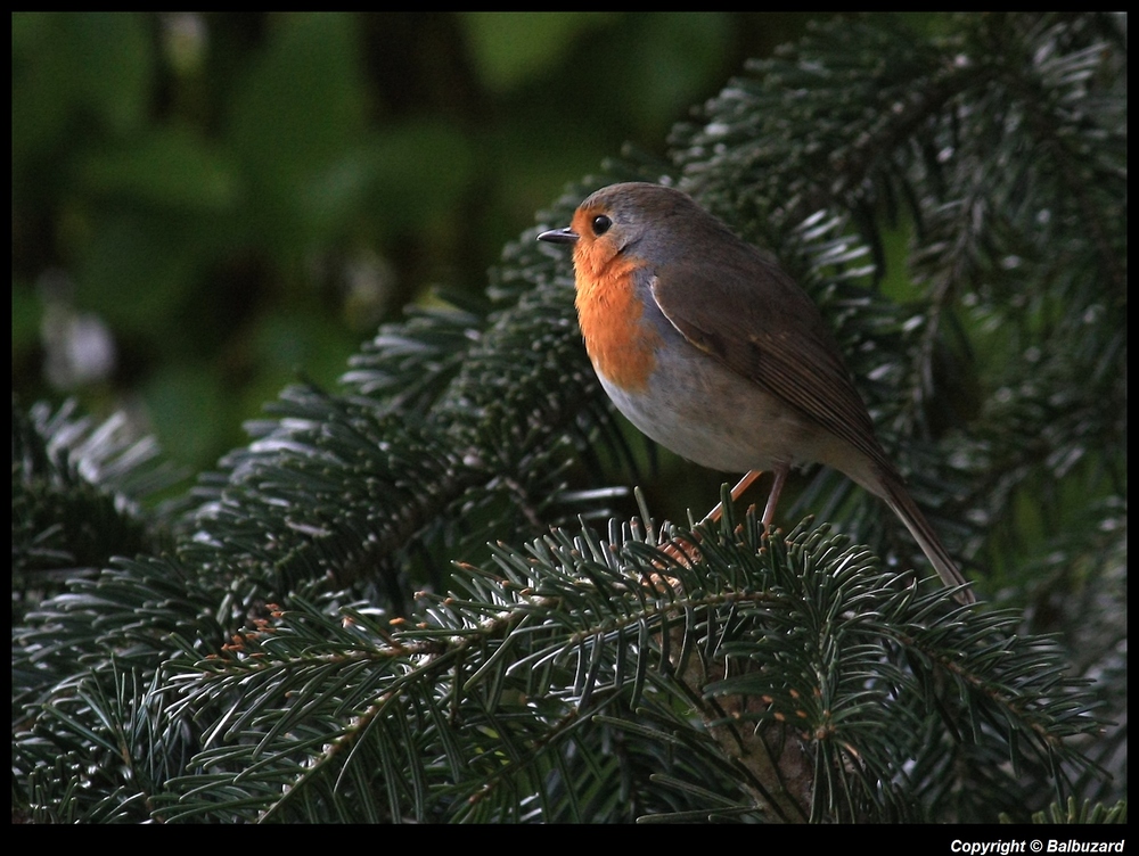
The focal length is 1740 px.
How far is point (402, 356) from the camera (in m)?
0.41
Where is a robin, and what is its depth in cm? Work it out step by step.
Position in the image: (722, 353)
Edges: (575, 213), (972, 595)
Apparent size = √((972 − 575)² + (595 − 213)²) = 551 px
True size ≈ 12.8 cm
Depth = focal length × true size ÷ apparent size = 1740 × 12.8 ÷ 551 = 40.4 cm
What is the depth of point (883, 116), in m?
0.40
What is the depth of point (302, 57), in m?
0.52
